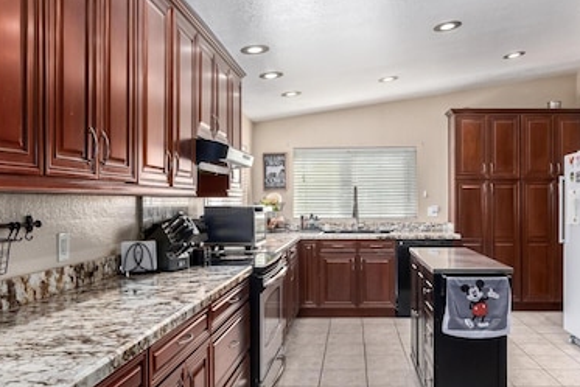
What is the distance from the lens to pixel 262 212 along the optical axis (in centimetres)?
448

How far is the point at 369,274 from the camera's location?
5.06 meters

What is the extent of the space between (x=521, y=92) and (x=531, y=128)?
0.74 meters

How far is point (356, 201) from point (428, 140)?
1.24 metres

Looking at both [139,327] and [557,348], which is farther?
[557,348]

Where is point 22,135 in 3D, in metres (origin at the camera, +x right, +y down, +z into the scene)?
(-0.74, -0.16, 1.41)

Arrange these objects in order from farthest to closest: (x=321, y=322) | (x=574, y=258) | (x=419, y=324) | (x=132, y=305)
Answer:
(x=321, y=322), (x=574, y=258), (x=419, y=324), (x=132, y=305)

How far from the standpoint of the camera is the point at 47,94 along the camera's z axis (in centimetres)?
151

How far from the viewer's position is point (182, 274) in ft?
8.24

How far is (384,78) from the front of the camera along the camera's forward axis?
4.60 m

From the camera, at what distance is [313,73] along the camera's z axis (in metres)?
4.12

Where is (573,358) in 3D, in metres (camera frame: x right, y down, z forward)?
(2.37, 1.38, 3.50)

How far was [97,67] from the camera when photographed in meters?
1.80

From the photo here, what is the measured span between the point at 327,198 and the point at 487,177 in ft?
6.68

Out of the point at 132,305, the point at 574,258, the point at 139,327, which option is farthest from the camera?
the point at 574,258

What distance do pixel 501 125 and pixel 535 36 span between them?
156cm

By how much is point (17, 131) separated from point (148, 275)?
1.25m

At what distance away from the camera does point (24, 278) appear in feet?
6.13

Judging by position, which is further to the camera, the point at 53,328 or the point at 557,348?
the point at 557,348

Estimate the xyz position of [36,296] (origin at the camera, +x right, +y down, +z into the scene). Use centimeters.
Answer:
(-97, 40, 192)

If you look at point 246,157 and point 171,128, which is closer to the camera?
point 171,128

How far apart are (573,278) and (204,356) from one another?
3.42 metres

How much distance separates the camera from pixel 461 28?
334cm
